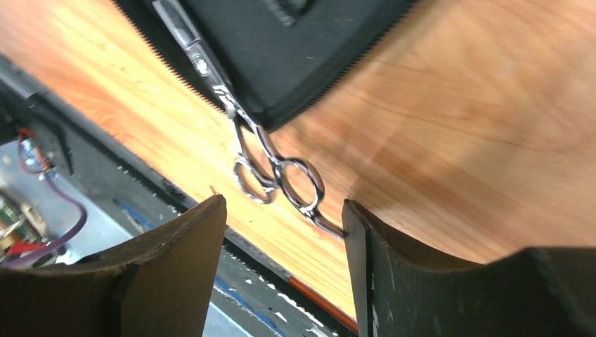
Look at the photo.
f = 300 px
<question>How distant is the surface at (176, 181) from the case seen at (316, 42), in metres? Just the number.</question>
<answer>0.171</answer>
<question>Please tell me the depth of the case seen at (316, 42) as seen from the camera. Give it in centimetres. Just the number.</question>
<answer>10.9</answer>
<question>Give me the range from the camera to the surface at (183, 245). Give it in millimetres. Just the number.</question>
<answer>93</answer>
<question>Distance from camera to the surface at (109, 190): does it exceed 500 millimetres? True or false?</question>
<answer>false</answer>
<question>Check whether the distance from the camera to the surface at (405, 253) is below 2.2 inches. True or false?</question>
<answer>false</answer>
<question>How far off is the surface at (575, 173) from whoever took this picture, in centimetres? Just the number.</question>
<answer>9.3</answer>
